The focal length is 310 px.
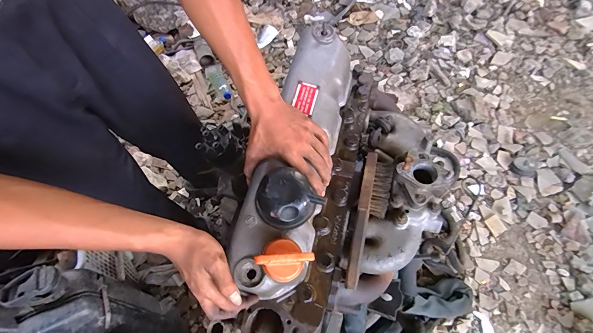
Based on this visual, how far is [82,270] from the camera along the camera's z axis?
2.043 feet

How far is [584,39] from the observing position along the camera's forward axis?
123.6 centimetres

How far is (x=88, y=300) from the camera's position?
1.941 feet

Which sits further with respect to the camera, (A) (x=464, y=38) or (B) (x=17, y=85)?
(A) (x=464, y=38)

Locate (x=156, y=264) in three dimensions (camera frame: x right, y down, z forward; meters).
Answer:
(-0.437, 0.307, 0.956)

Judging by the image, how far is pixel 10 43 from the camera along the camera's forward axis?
0.351 m

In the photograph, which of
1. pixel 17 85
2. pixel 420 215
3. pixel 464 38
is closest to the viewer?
pixel 17 85

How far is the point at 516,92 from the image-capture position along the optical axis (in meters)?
1.198

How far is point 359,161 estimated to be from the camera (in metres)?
0.554

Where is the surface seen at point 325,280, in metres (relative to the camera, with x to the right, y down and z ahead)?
(0.044, 0.176, 0.471)

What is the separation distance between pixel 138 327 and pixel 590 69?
172.4cm

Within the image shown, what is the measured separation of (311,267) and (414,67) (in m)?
1.113

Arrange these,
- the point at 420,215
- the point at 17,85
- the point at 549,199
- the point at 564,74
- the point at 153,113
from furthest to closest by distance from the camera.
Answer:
the point at 564,74, the point at 549,199, the point at 153,113, the point at 420,215, the point at 17,85

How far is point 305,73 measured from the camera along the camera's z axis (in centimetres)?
52.2

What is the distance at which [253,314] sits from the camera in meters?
0.455

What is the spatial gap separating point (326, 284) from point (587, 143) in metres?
1.131

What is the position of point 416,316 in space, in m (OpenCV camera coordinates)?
(0.327, 0.410, 0.840)

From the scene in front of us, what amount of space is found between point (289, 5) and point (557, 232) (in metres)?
1.428

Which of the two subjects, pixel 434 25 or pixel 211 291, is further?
pixel 434 25

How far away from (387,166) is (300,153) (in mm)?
174

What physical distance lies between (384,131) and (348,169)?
0.343ft

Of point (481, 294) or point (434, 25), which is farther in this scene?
point (434, 25)

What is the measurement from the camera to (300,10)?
59.77 inches
